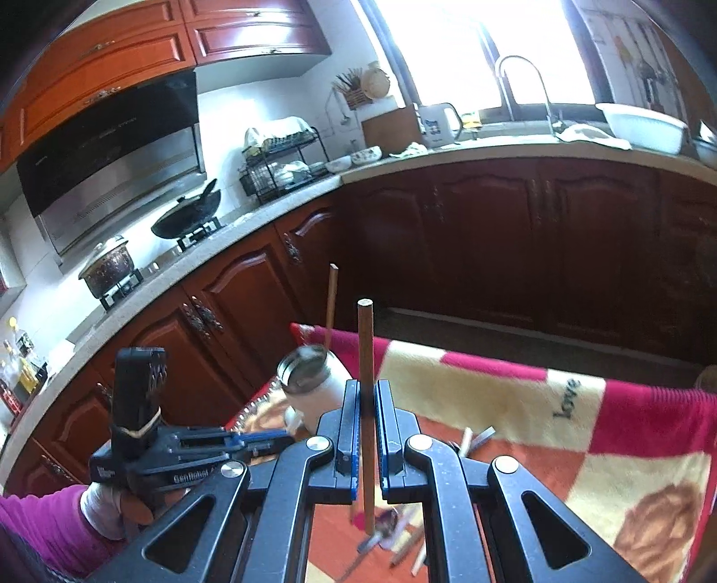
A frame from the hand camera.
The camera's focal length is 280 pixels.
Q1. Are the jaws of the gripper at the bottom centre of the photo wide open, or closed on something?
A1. Closed on something

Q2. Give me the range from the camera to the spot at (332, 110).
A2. Approximately 143.9 cm

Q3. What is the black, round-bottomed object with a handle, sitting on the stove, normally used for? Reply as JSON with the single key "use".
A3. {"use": "frying or stir-frying food"}

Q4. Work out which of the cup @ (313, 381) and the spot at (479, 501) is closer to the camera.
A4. The spot at (479, 501)

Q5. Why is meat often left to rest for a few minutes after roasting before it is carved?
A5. Resting helps the meat keep more of its juices when it is cut.

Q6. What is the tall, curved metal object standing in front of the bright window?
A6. A faucet

